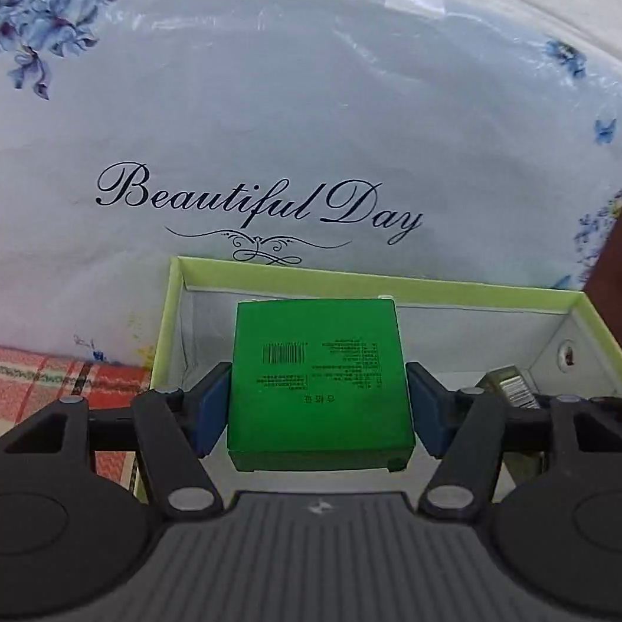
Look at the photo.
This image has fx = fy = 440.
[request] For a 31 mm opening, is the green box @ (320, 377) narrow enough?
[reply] No.
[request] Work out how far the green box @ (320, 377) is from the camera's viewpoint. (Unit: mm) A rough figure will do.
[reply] ~132 mm.
